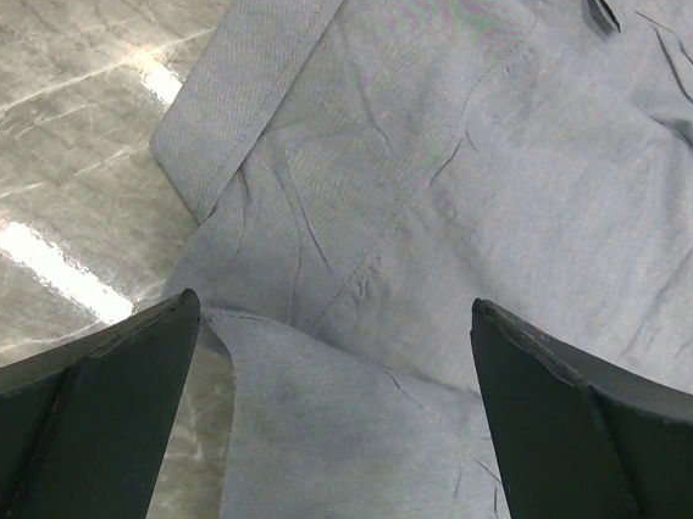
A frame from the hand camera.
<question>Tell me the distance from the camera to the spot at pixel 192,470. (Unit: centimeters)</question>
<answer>The depth is 25.7 centimetres.</answer>
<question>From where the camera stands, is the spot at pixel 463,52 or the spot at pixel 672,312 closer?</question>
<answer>The spot at pixel 463,52 sits closer.</answer>
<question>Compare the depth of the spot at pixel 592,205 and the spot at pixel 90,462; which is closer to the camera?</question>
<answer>Closer: the spot at pixel 90,462</answer>
